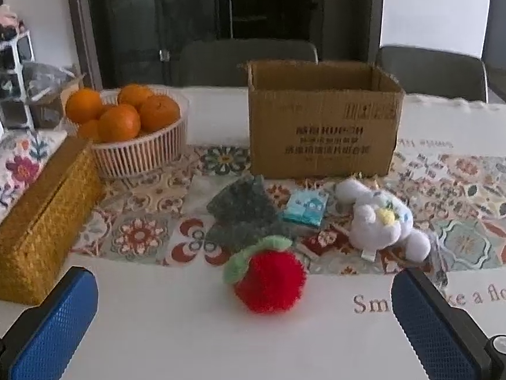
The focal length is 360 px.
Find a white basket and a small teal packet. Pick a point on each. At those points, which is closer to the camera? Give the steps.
White basket: at (155, 150), depth ≈ 57.9 cm
Small teal packet: at (307, 207), depth ≈ 47.2 cm
Comparison: 47.2 < 57.9
Closer to the camera: small teal packet
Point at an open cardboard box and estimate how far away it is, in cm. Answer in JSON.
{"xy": [322, 121], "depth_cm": 50.8}
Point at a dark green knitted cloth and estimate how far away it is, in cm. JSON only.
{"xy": [242, 211], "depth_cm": 47.2}
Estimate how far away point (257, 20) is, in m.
1.818
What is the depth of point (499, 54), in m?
2.906
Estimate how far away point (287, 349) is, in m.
0.329
